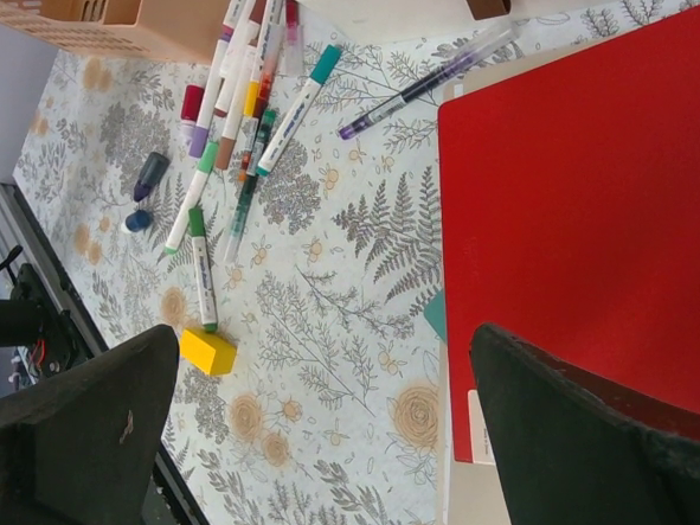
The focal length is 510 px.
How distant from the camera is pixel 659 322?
0.248 m

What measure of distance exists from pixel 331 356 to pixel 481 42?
0.813 feet

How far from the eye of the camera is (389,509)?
35.9cm

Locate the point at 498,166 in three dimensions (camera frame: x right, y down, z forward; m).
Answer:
(0.091, -0.059, 0.321)

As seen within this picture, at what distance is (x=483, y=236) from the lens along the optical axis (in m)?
0.317

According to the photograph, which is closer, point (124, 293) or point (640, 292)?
point (640, 292)

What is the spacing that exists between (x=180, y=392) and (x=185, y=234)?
0.524 feet

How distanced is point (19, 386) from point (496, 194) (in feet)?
2.334

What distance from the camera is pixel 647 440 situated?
6.9 cm

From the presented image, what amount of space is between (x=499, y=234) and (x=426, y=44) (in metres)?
0.159

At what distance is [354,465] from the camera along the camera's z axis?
14.89 inches

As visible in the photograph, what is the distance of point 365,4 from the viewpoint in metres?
0.344

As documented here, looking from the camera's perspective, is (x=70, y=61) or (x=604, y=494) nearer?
(x=604, y=494)

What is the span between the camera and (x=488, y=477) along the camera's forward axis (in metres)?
0.320

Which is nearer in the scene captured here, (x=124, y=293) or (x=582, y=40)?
(x=582, y=40)

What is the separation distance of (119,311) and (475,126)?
0.446 m

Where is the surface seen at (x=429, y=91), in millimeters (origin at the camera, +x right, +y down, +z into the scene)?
(56, -122, 371)

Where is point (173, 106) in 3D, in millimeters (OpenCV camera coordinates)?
(-192, -169, 549)

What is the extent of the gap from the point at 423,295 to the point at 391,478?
0.430 feet

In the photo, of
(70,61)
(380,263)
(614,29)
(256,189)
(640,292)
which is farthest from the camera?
(70,61)

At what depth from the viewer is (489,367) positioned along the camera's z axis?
13.3 cm

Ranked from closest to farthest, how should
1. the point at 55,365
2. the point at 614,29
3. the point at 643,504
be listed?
the point at 643,504, the point at 614,29, the point at 55,365

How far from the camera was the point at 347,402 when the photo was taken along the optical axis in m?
0.387
